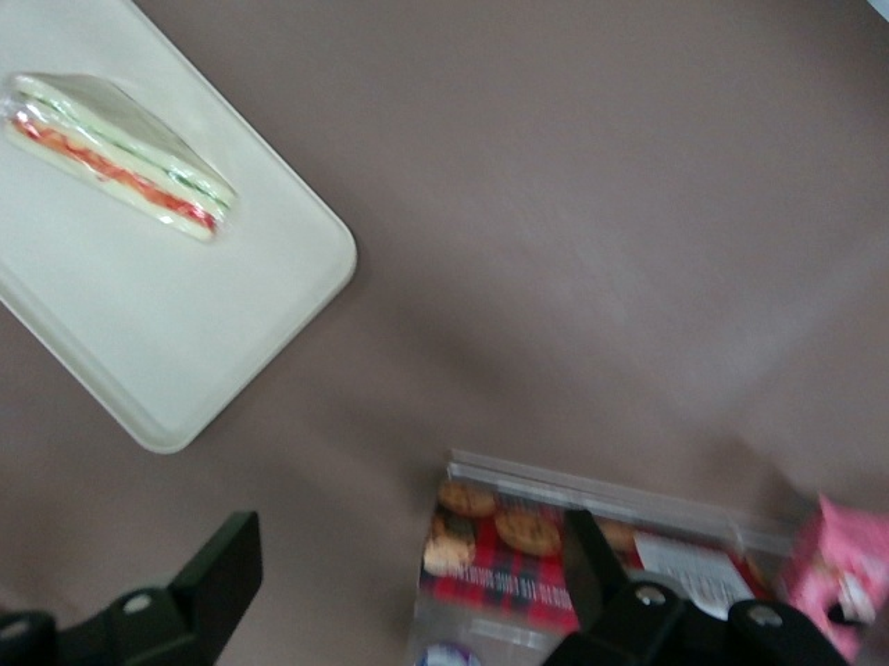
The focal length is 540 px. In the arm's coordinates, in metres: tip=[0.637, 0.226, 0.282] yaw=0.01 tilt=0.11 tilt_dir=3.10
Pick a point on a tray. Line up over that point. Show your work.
Tray: pixel (164, 319)
Where the gripper would land: (480, 356)
Error right in the image ≈ -0.272 m
Error up in the image ≈ 0.033 m
Image right, in the arm's axes = (cos(yaw), sin(yaw)) = (cos(0.01), sin(0.01)) = (1.000, 0.010)
Image up, in the arm's axes = (-sin(yaw), cos(yaw)) = (-0.010, 1.000)
Move = error right × image right + error up × image up = -0.272 × (1.000, 0.010) + 0.033 × (-0.010, 1.000) = (-0.272, 0.030) m
Goal = tip + move = (0.637, 0.226) + (-0.272, 0.030) = (0.365, 0.256) m
Distance to move = √((-0.272)² + 0.030²) = 0.274 m
Already lined up (within 0.02 m)? 0.274 ≥ 0.02, so no
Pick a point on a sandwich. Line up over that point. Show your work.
Sandwich: pixel (75, 121)
Where the gripper would land: (480, 356)
Error right in the image ≈ -0.265 m
Error up in the image ≈ 0.176 m
Image right, in the arm's axes = (cos(yaw), sin(yaw)) = (cos(0.01), sin(0.01)) = (1.000, 0.010)
Image up, in the arm's axes = (-sin(yaw), cos(yaw)) = (-0.010, 1.000)
Move = error right × image right + error up × image up = -0.265 × (1.000, 0.010) + 0.176 × (-0.010, 1.000) = (-0.267, 0.173) m
Goal = tip + move = (0.637, 0.226) + (-0.267, 0.173) = (0.370, 0.399) m
Distance to move = √((-0.267)² + 0.173²) = 0.318 m
Already lined up (within 0.02 m)? 0.318 ≥ 0.02, so no
